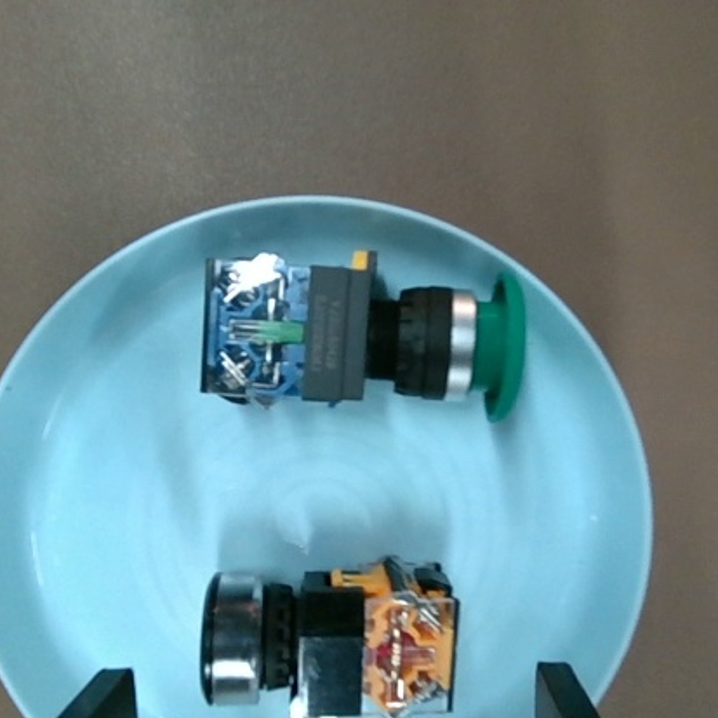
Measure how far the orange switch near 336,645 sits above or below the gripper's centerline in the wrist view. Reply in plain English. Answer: Looks like 0.4cm up.
